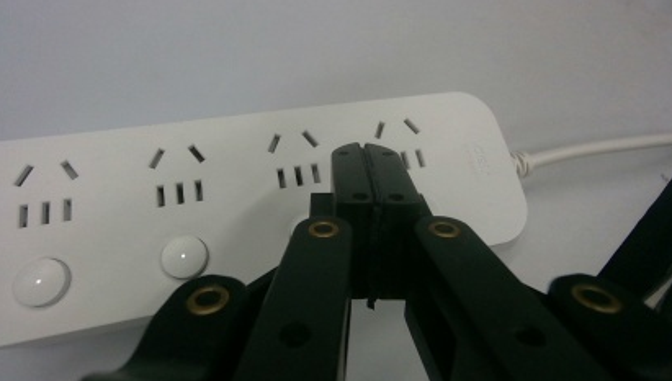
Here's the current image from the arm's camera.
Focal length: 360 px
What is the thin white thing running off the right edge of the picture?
A power cord
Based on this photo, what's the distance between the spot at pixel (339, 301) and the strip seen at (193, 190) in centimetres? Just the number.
8.6
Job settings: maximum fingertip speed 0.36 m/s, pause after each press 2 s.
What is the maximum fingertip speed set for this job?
The maximum fingertip speed is 0.36 m/s.
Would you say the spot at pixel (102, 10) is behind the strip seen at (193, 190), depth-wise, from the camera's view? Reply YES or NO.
YES
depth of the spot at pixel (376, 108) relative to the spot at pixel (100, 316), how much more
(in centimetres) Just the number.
3.8
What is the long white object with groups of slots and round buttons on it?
It is a power strip.
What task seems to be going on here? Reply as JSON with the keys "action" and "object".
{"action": "press a button or switch", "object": "power strip"}
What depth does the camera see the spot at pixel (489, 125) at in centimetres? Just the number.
15.1
